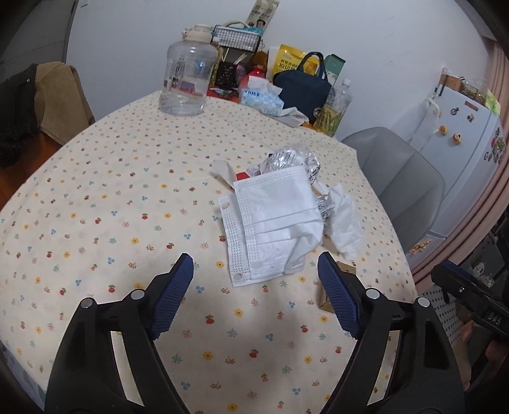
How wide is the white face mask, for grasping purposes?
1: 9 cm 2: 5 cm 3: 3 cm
1
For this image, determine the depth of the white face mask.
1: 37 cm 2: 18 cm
2
